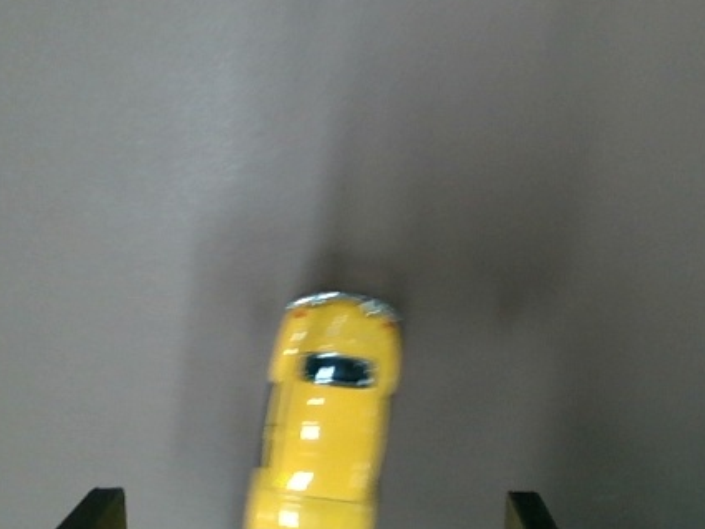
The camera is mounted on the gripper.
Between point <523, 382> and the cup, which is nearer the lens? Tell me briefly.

This photo doesn't show any cup.

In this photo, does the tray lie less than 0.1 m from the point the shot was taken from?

I can't find the tray in this picture.

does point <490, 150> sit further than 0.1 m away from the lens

yes

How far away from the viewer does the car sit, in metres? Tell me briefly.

Approximately 0.212 m.

